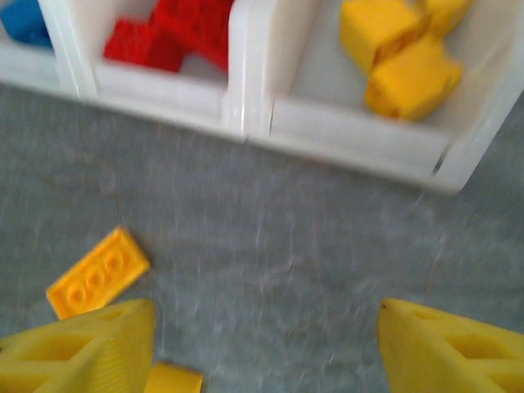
Is the arm lined up on the yellow bin located at 359,134, give or take 3.1 cm? Write 1 for yes and 0 for no.

0

How far across, left or right, is the plate located at 98,272 from the jaws? In centimeters, please.

For the plate located at 98,272: 10.8 cm to the left.

Tell me the distance from the viewpoint to the plate located at 98,272. In centimeters, please.

About 20.5 cm from the camera.

How far forward is the yellow bin located at 359,134, measured from the fingertips along where the gripper points? In centimeters, please.

Approx. 9.3 cm.

